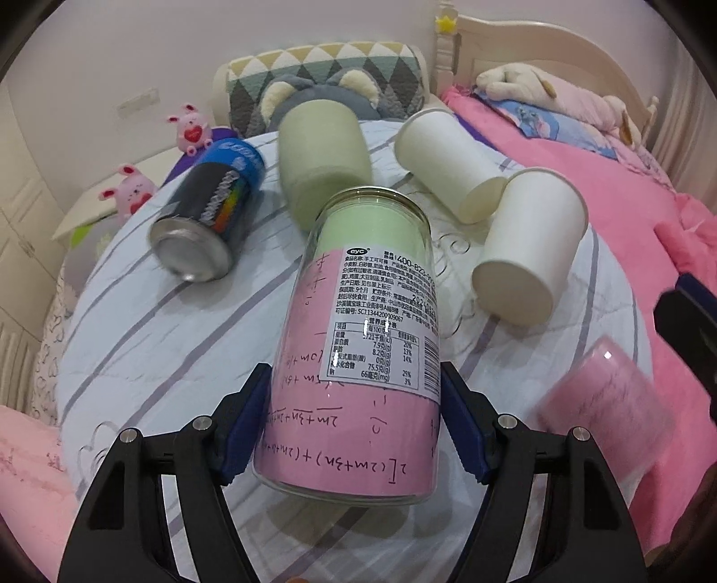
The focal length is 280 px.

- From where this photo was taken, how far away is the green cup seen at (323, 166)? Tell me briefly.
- 16.2 cm or so.
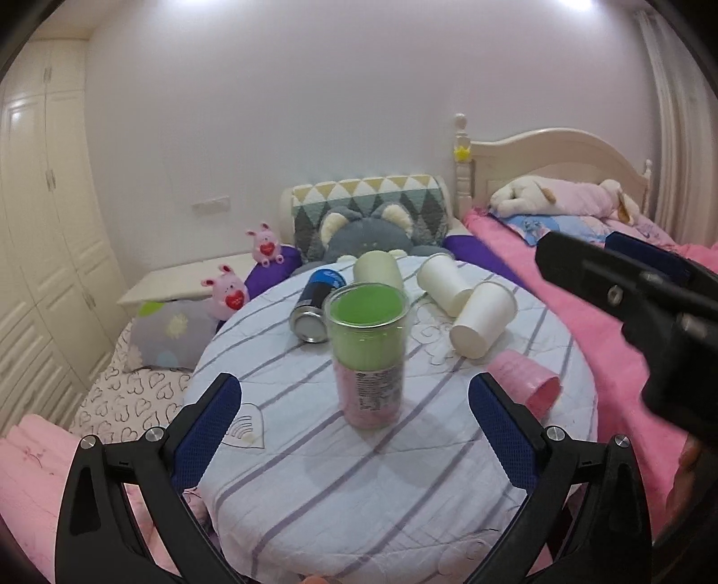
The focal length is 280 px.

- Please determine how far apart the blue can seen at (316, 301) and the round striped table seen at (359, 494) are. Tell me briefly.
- Approximately 24.2 cm.
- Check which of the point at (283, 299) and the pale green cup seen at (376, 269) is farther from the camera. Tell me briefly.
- The point at (283, 299) is deeper.
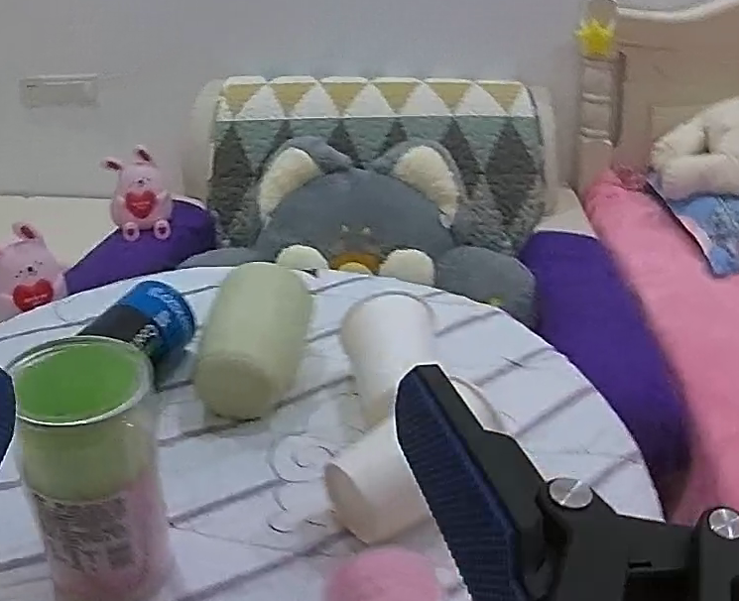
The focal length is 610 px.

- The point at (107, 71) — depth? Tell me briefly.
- The depth is 129.0 cm.
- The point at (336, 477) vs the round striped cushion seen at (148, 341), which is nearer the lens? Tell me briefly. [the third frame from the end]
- The point at (336, 477), it seems.
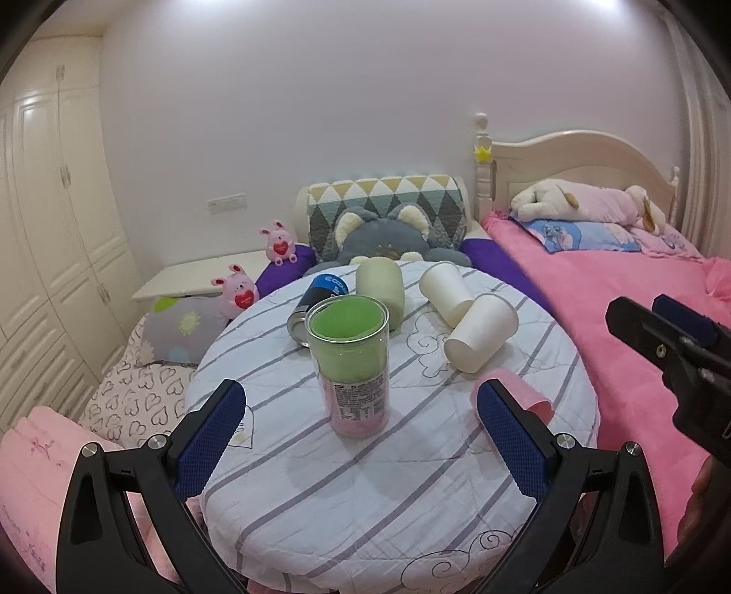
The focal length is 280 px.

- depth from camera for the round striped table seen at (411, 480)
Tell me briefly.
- Depth: 21.4 cm.
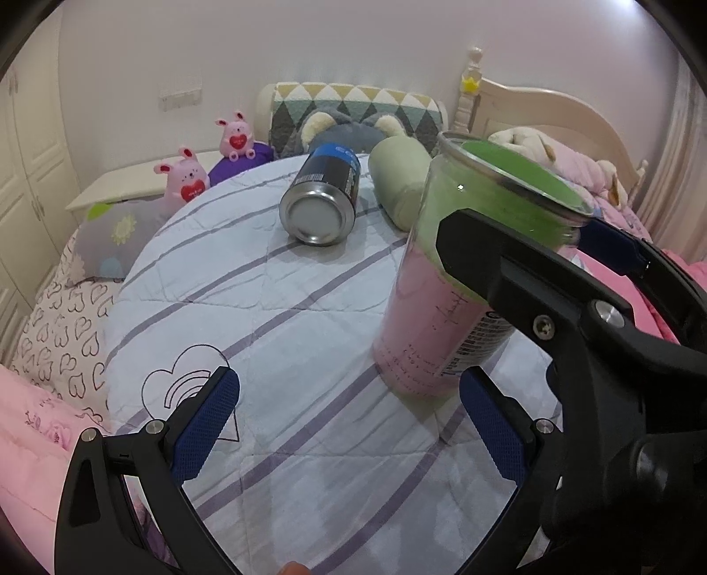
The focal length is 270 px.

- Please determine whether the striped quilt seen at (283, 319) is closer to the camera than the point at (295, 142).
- Yes.
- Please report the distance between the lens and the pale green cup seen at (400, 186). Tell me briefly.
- Depth: 24.1 cm.
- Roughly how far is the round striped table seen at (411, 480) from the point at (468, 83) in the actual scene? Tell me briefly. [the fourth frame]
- Around 138.5 cm, point to point.
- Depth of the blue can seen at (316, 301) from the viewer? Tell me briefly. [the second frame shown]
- The blue can seen at (316, 301) sits about 36.5 cm away.
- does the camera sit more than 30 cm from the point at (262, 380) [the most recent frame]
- No.
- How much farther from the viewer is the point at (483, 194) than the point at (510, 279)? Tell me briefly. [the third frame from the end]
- Just about 16.2 cm.
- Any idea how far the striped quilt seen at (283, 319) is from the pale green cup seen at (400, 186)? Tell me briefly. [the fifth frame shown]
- About 16.2 cm.
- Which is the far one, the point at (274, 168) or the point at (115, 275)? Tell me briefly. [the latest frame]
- the point at (115, 275)
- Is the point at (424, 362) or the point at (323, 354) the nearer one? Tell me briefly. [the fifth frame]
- That would be the point at (424, 362).
